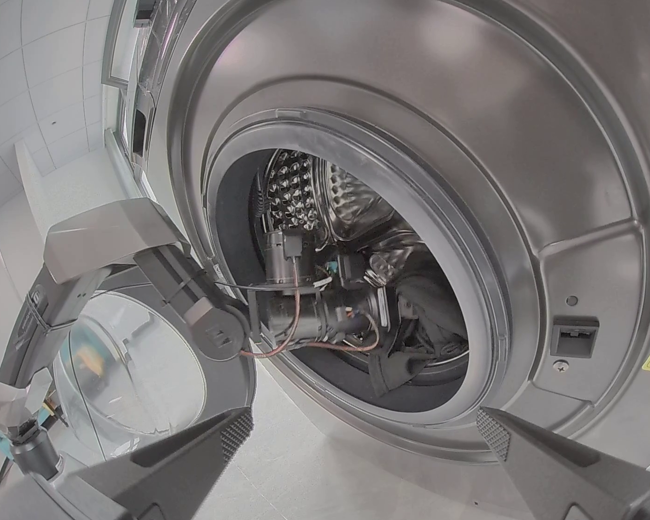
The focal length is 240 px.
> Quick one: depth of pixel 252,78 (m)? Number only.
0.128
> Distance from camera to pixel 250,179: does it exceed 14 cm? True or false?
True
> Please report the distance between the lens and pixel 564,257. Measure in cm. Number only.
6.6
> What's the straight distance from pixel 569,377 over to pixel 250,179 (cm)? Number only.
29.6
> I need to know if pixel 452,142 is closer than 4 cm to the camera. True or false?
False
